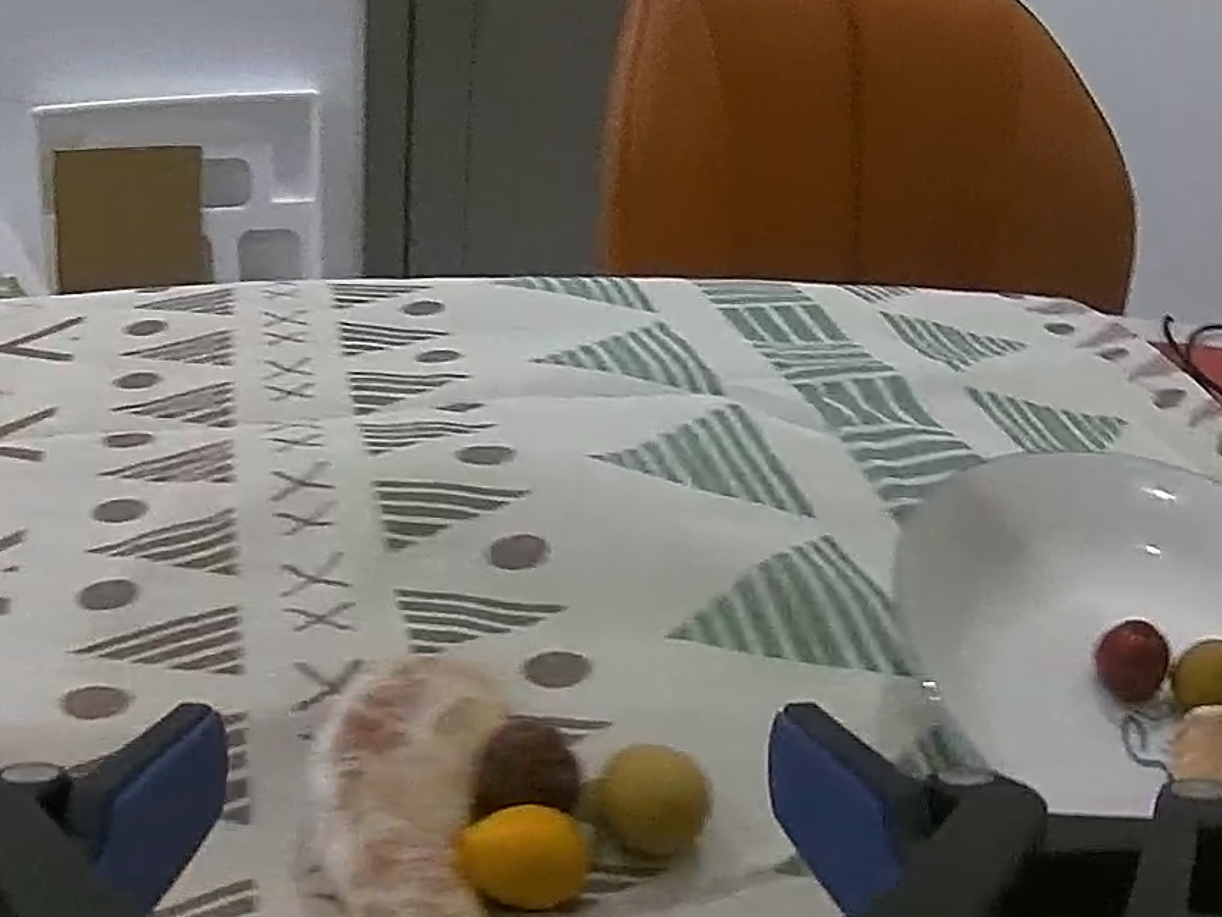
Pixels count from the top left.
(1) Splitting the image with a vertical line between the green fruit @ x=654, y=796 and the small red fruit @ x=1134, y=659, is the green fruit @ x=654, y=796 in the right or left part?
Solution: Left
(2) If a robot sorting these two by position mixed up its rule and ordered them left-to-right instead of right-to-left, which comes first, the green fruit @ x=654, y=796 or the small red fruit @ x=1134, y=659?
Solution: The green fruit
